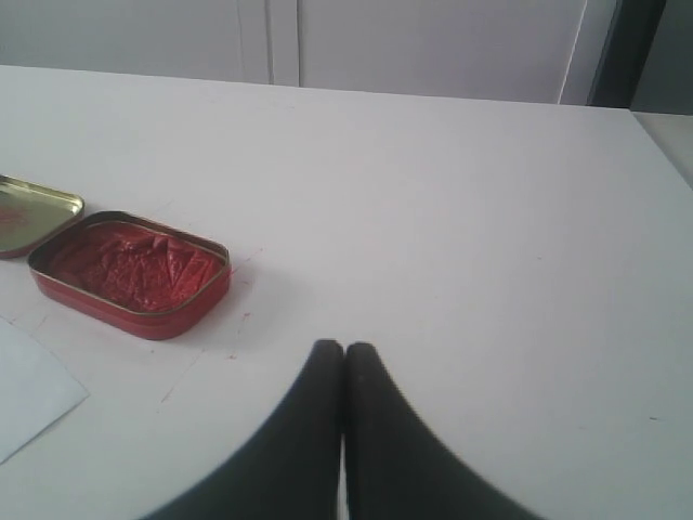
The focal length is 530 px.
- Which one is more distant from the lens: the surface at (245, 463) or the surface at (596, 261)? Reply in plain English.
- The surface at (596, 261) is further away.
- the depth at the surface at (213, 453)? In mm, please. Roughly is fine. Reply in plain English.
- 280 millimetres, roughly.
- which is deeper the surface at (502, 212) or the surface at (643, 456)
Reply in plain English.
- It would be the surface at (502, 212).
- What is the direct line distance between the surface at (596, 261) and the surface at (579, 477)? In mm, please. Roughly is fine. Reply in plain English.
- I get 188 millimetres.
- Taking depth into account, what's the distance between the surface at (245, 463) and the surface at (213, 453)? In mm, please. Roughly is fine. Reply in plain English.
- The distance is about 231 millimetres.
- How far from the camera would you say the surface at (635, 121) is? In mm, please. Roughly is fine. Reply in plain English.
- It's 624 millimetres away.
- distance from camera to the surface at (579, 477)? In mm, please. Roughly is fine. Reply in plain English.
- I'd say 269 millimetres.
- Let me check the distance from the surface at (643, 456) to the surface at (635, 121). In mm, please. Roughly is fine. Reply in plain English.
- Approximately 462 millimetres.
